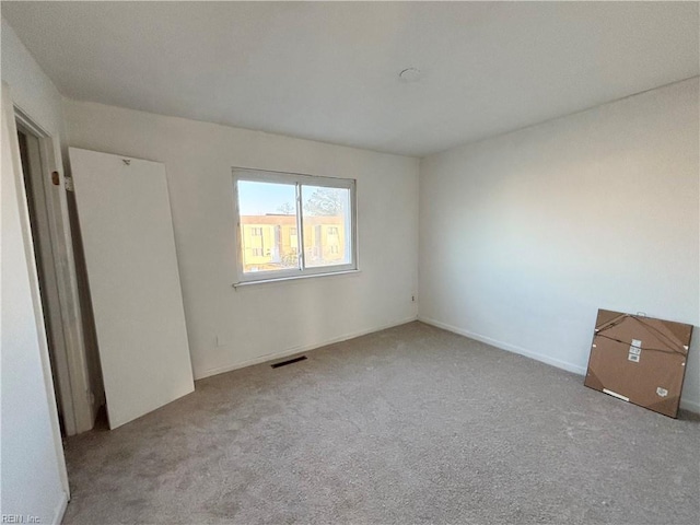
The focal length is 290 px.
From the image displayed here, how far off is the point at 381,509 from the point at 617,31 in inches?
105

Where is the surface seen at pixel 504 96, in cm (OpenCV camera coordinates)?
(117, -126, 221)

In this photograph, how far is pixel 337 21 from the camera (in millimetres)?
1370

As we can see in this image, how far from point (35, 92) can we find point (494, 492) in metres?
3.31

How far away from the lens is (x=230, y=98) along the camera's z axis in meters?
2.15

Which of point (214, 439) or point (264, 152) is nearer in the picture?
point (214, 439)

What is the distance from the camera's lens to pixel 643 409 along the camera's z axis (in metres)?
2.19

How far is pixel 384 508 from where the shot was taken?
56.1 inches

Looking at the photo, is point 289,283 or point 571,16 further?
point 289,283

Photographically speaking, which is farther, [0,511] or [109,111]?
[109,111]

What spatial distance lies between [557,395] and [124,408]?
3.33m

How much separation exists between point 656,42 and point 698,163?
1.04 m

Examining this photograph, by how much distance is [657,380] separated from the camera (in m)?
2.20

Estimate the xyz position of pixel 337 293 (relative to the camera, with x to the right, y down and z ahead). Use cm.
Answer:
(-15, 38, 357)

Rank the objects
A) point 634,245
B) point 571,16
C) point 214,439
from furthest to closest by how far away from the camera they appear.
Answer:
point 634,245 → point 214,439 → point 571,16

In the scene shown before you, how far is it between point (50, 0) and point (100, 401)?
2.53 meters

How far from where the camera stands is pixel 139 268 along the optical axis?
2.22 metres

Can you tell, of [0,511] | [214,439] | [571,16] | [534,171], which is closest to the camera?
[0,511]

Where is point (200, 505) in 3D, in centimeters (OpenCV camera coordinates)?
(-74, 121, 145)

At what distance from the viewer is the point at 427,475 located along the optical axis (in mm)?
1621

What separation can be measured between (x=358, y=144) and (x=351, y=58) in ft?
5.79

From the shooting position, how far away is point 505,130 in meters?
3.02

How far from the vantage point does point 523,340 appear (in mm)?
3152
